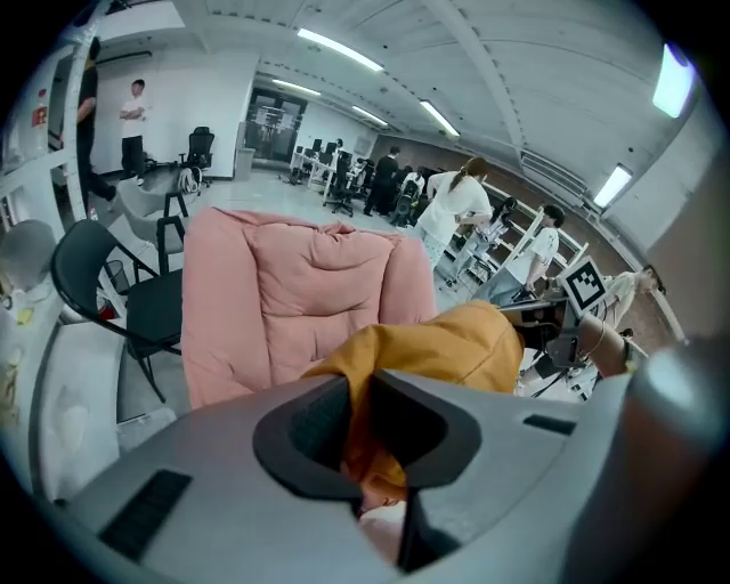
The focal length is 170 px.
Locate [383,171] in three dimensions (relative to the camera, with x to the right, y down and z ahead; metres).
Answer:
(0.465, -2.504, 3.246)

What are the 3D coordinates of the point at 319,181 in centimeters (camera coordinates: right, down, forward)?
(-109.0, -277.2, 397.9)

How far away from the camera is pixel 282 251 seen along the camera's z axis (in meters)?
0.337

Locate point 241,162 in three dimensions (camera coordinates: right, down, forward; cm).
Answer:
(-268.1, -280.9, 283.4)

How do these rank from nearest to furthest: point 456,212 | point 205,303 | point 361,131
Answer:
point 205,303
point 456,212
point 361,131

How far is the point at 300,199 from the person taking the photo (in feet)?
10.496

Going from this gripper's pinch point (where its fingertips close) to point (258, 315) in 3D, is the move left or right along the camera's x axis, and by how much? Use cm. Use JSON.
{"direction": "left", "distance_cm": 23.2}

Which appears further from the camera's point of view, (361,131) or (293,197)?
(361,131)

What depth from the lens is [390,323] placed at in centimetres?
54.2

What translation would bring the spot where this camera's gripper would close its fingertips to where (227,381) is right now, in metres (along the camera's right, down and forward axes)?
(-0.243, 0.109, 0.124)

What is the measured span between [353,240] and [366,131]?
21.064ft

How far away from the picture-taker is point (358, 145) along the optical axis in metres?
4.785

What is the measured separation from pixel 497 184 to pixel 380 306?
15.250ft

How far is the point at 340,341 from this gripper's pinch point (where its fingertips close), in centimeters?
40.9

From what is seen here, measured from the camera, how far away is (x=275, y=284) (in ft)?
1.153

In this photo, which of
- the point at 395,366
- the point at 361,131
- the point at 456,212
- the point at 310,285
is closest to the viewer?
the point at 395,366

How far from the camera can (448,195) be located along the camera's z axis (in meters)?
1.385

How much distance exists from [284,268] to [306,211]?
2.897 meters

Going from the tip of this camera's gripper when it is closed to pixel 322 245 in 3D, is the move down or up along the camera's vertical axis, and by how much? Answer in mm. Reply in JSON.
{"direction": "up", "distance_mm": 151}

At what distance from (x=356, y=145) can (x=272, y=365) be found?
664.9cm

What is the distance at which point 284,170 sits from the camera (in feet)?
14.739

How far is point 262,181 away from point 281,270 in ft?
14.638

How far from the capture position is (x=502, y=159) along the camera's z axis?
2772 mm

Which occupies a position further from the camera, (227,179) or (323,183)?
(323,183)

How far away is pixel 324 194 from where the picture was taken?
3.464m

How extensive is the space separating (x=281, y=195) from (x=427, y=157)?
4.136 m

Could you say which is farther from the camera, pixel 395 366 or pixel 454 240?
pixel 454 240
